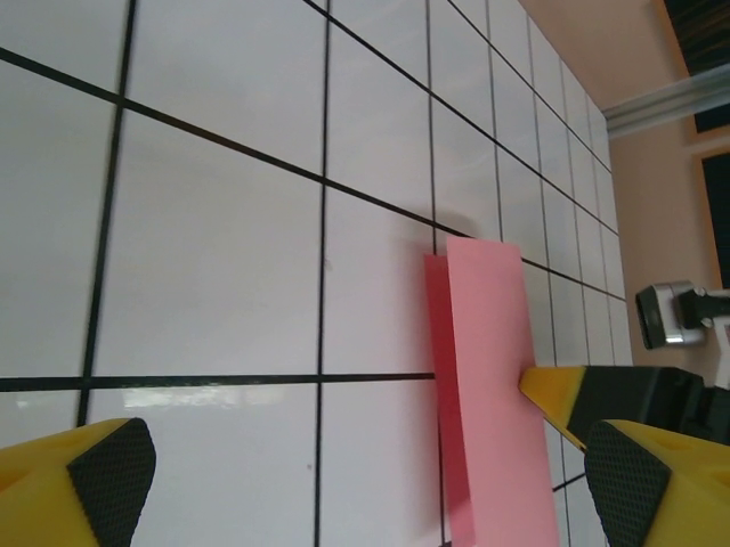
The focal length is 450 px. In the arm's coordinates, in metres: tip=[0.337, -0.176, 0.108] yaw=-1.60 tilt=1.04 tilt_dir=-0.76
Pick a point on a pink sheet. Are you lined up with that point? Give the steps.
Pink sheet: at (493, 433)
Going straight down, the gripper lands at: (158, 417)
Offset right in the image ≈ 0.182 m
Offset up in the image ≈ -0.016 m
Image right, in the arm's axes = (cos(yaw), sin(yaw)) = (cos(-1.60), sin(-1.60)) = (-0.029, -1.000)
Image up, in the arm's axes = (-sin(yaw), cos(yaw)) = (1.000, -0.029)
Move = offset right · image right + offset up · image up = 0.182 · (-0.029, -1.000) + (-0.016) · (1.000, -0.029) = (-0.021, -0.182) m
Target = tip + move = (0.337, -0.176) + (-0.021, -0.182) = (0.316, -0.358) m
Distance to move = √((-0.021)² + (-0.182)²) = 0.183 m
Lined up (within 0.02 m)? 0.183 ≥ 0.02, so no
